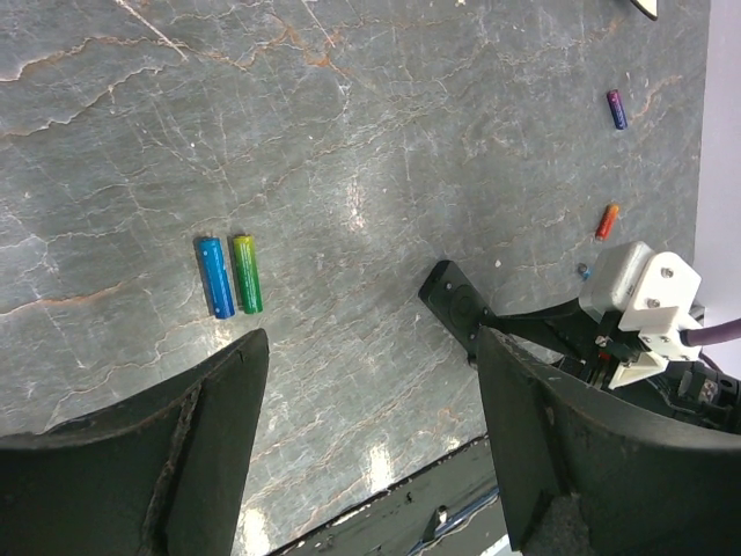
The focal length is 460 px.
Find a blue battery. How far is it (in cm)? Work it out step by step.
Location: (210, 246)
Edges: (208, 238), (224, 318)
Span in pixels = sqrt((224 - 208)^2 + (318 - 238)^2) = 82 px
Real span ≈ 4.2 cm
Depth = focal length * real span / span in pixels = 460 * 4.2 / 82 = 23.6 cm
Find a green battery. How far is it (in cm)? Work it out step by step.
Location: (248, 280)
Edges: (242, 237), (252, 312)
Span in pixels = sqrt((252 - 242)^2 + (312 - 237)^2) = 76 px
Real span ≈ 4.2 cm
Depth = focal length * real span / span in pixels = 460 * 4.2 / 76 = 25.4 cm
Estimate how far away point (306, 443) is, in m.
0.290
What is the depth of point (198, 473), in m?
0.091
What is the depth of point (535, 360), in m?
0.115
